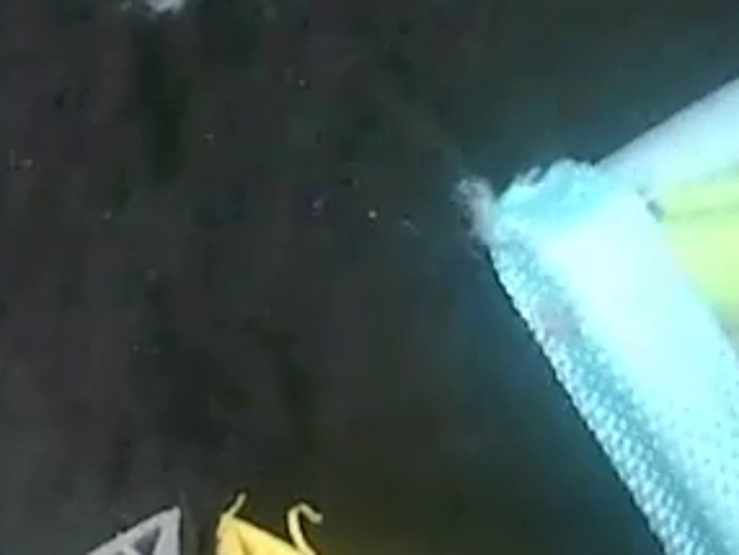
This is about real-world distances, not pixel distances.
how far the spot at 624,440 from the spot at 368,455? About 2.9 centimetres apart.
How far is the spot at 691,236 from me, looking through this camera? Its depth is about 13.3 centimetres.
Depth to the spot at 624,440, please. Somewhere near 12.3 centimetres.
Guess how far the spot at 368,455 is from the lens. About 13.4 centimetres.
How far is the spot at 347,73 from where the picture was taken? Its depth is about 13.9 centimetres.
